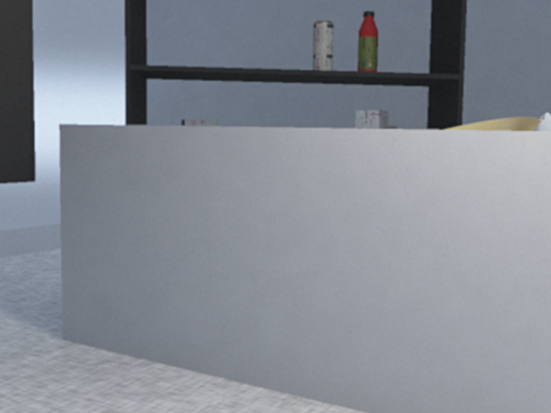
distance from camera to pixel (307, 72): 1835 mm
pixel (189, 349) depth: 524 mm
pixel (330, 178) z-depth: 448 mm
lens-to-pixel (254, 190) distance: 482 mm
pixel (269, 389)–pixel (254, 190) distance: 130 mm
